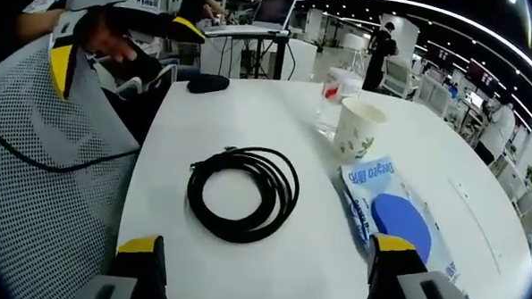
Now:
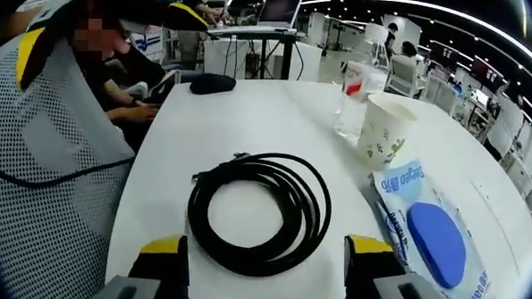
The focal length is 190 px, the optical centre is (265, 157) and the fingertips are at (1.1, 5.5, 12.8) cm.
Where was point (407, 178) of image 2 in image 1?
[375, 172]
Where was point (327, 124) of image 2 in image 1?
[309, 122]
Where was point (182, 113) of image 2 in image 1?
[180, 111]
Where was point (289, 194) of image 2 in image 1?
[267, 180]
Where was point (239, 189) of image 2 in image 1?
[228, 176]
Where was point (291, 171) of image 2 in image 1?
[270, 162]
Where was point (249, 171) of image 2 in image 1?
[236, 162]
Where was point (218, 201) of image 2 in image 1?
[211, 185]
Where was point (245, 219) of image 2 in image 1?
[232, 198]
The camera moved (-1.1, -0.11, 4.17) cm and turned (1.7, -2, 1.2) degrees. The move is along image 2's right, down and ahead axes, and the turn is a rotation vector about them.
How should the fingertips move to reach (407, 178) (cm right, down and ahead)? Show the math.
Match in image 1: (375, 172)
Lens distortion: too large to triangulate
Estimated depth ≈ 17.8 cm
Right of the camera ≈ 16.8 cm
Down from the camera ≈ 2.5 cm
Offset = (right, down, depth) - fingertips = (16.8, 2.5, 17.8) - (1.1, 5.5, 12.8) = (15.7, -3.0, 5.0) cm
Between the fingers? no
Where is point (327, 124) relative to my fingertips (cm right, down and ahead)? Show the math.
Match in image 1: (309, 122)
Lens distortion: too large to triangulate
Estimated depth ≈ 29.9 cm
Right of the camera ≈ 10.2 cm
Down from the camera ≈ -5.5 cm
Offset = (right, down, depth) - fingertips = (10.2, -5.5, 29.9) - (1.1, 5.5, 12.8) = (9.1, -11.0, 17.1) cm
Between the fingers? no
